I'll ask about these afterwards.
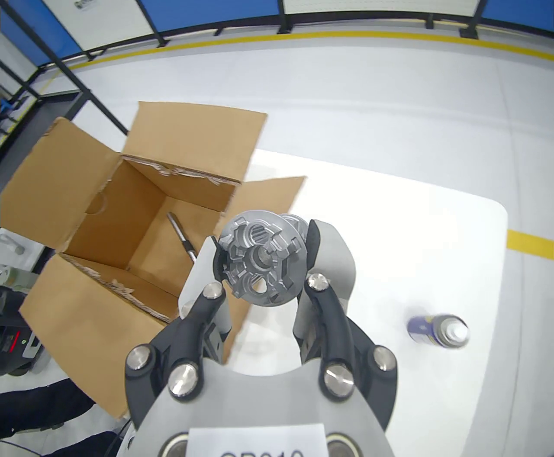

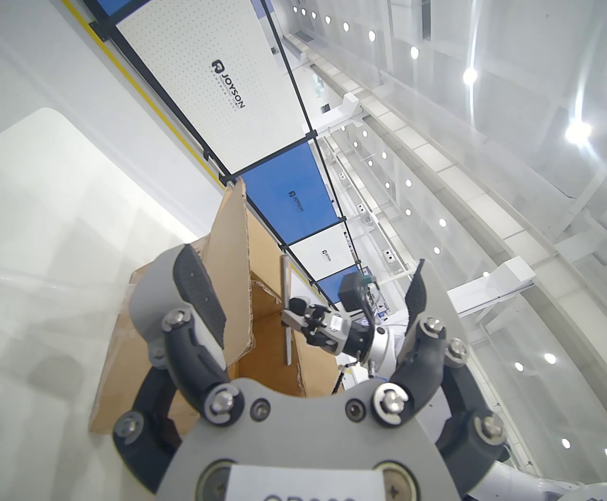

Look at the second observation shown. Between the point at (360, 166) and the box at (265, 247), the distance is one thousand one hundred eighty-six centimetres.
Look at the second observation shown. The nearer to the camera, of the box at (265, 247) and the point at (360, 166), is the box at (265, 247).
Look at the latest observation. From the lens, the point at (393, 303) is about eight hundred sixty-eight centimetres away.
